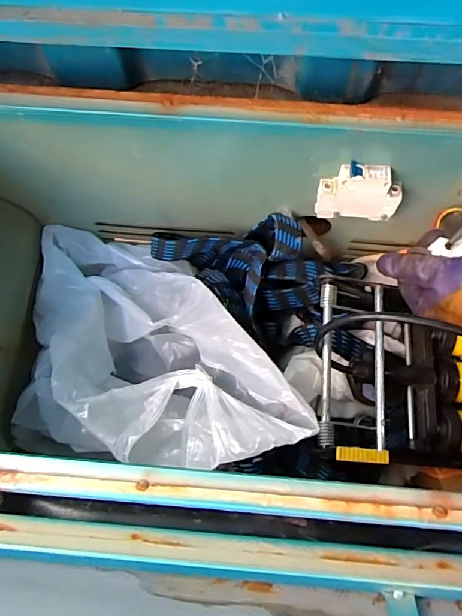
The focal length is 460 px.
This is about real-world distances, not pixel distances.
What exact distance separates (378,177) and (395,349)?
199mm

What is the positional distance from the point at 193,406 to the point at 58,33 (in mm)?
321

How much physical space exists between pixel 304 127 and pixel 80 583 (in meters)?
0.34

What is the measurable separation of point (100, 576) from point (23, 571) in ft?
0.14

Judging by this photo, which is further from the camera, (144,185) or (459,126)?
(144,185)

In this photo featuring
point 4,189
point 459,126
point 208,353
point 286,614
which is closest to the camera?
point 286,614

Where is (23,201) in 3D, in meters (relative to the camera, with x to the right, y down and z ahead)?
(-0.243, -0.125, 0.544)

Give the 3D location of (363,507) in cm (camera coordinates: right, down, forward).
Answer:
(7.6, 11.4, 26.1)

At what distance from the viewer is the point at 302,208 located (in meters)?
0.50

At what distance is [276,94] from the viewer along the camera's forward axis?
1.353 feet

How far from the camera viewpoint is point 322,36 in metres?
0.32

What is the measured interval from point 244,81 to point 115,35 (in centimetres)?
12.3

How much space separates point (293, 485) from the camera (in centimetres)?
26.9

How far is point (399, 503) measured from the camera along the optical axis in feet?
0.86

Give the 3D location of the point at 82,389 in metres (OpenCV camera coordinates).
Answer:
(-0.150, 0.083, 0.469)

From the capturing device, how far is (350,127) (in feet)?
1.17

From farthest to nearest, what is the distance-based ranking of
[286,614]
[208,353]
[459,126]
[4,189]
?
[4,189] → [208,353] → [459,126] → [286,614]

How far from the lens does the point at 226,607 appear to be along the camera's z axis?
0.25 meters

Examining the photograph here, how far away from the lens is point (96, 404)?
435 mm

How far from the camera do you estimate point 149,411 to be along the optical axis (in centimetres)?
44.5

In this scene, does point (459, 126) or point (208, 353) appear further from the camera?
point (208, 353)

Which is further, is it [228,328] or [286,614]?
[228,328]

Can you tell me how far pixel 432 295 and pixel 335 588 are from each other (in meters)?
0.26
